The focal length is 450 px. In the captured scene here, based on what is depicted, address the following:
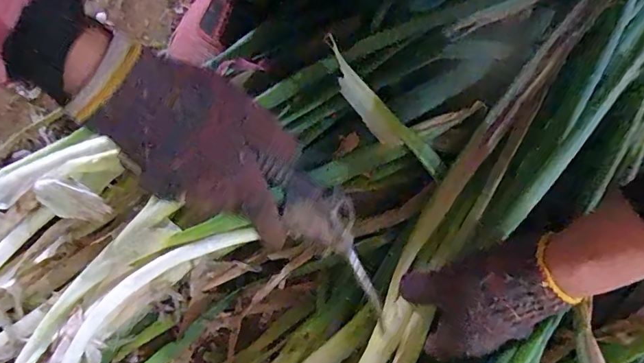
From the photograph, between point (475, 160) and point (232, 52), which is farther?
point (232, 52)

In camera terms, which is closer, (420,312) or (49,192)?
(420,312)

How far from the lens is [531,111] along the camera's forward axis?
41.1 centimetres

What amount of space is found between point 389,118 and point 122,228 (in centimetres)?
28.1

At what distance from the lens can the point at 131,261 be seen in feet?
1.40

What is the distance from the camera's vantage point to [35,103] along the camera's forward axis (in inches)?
21.45

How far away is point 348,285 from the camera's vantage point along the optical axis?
0.47 m

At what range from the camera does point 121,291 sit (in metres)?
0.40

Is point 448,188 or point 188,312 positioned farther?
point 188,312

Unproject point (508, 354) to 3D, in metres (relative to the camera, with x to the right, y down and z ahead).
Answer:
(0.138, 0.129, 0.347)

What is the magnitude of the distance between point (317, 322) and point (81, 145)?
0.997ft

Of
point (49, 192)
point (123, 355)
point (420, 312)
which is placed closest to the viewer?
point (420, 312)

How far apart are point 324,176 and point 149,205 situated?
17.3cm

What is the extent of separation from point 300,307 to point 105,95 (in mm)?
331

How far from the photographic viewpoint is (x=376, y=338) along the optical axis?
1.339ft

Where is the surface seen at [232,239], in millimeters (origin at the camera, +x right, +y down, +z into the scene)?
(-85, 55, 418)

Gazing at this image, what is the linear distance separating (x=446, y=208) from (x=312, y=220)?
0.439 ft

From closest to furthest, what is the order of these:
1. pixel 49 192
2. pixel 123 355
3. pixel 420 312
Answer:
pixel 420 312
pixel 49 192
pixel 123 355

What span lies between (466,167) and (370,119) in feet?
0.33

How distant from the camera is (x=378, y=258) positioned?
1.522 feet

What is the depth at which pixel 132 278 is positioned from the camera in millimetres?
397

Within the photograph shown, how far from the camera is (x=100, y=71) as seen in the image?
0.829 feet

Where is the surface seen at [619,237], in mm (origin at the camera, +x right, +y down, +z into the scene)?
(178, 34, 288)
